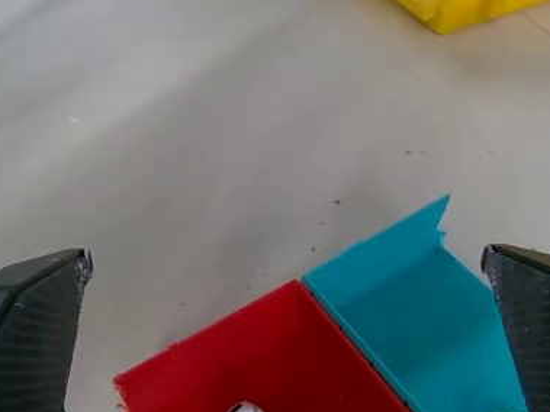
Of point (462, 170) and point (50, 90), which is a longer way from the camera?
Point (50, 90)
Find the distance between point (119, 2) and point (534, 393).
41.4cm
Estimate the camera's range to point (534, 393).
8.6cm
